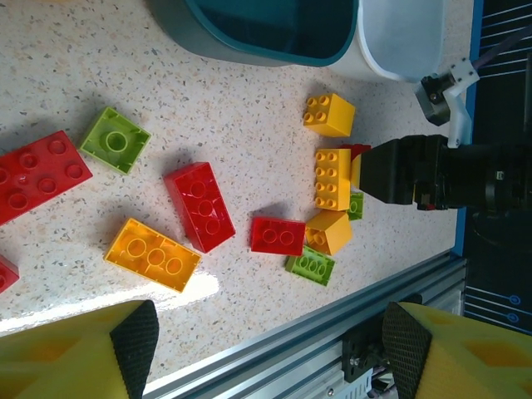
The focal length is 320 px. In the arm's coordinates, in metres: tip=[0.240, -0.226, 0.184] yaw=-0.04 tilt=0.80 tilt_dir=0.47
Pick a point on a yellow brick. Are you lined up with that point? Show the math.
Yellow brick: at (151, 253)
Where the gripper would land if lowered straight down: (106, 226)
Error right in the picture: about 0.024 m
Error up in the picture: about -0.019 m
Picture right, in the arm's axes = (cos(yaw), sin(yaw)) = (cos(-0.04), sin(-0.04)) = (0.999, -0.040)
Picture up, in the arm's axes = (-sin(yaw), cos(yaw)) = (0.040, 0.999)
Move = error right * picture right + error up * picture up = 0.024 * (0.999, -0.040) + (-0.019) * (0.040, 0.999) = (0.023, -0.020) m
Target = tip + move = (0.240, -0.226) + (0.023, -0.020) = (0.263, -0.246) m
Length of the move = sqrt(0.023^2 + (-0.020)^2) = 0.030 m
Lined up (within 0.02 m)? 0.030 >= 0.02, so no
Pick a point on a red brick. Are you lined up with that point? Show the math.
Red brick: at (200, 205)
Where the gripper would land if lowered straight down: (106, 226)
Error right in the picture: about 0.062 m
Error up in the picture: about 0.012 m
Picture right, in the arm's axes = (cos(yaw), sin(yaw)) = (cos(-0.04), sin(-0.04)) = (0.999, -0.040)
Picture up, in the arm's axes = (-sin(yaw), cos(yaw)) = (0.040, 0.999)
Move = error right * picture right + error up * picture up = 0.062 * (0.999, -0.040) + 0.012 * (0.040, 0.999) = (0.062, 0.010) m
Target = tip + move = (0.240, -0.226) + (0.062, 0.010) = (0.302, -0.216) m
Length of the move = sqrt(0.062^2 + 0.010^2) = 0.063 m
Lined up (within 0.02 m)? 0.063 >= 0.02, so no
